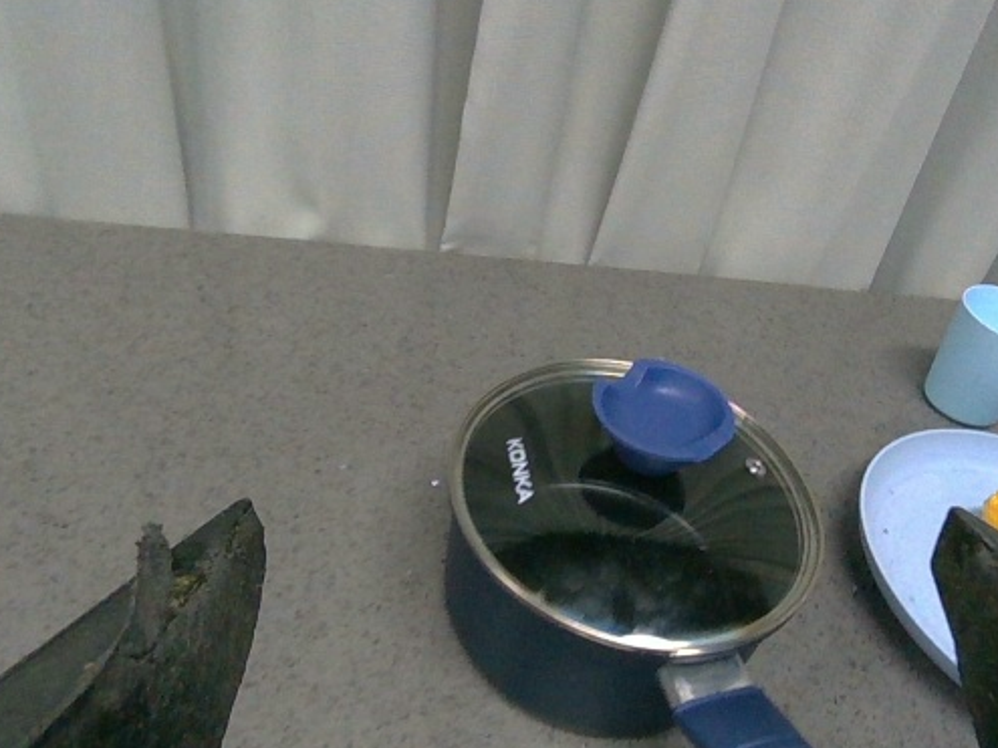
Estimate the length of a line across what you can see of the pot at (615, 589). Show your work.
Actual size ~ 15.1 cm
Edge pixels: (466, 652), (804, 593)
Size in the image = sqrt((804 - 466)**2 + (652 - 593)**2) = 343 px
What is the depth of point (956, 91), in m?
0.638
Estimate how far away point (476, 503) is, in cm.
34.3
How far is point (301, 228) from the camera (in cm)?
64.7
